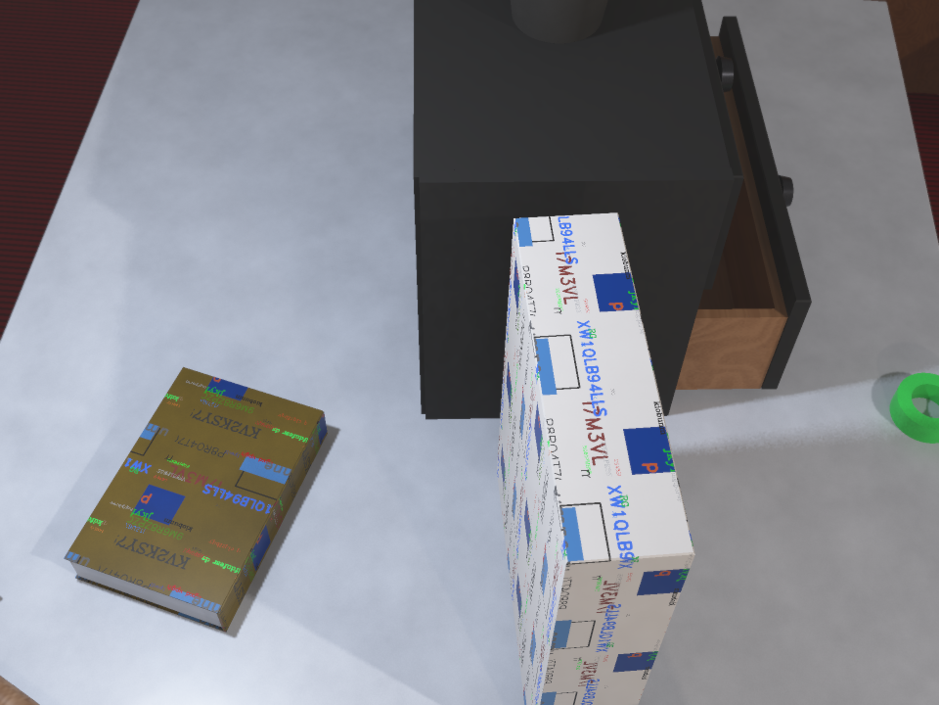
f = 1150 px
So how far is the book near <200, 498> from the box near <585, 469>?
Around 0.366 m.

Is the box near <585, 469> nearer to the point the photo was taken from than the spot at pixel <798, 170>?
Yes.

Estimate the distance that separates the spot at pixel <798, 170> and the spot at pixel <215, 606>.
Around 0.654 m.

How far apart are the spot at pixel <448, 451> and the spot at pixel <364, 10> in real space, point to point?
Around 0.544 m.

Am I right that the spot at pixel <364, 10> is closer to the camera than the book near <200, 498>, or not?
No.

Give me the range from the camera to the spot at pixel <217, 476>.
Around 0.827 m.

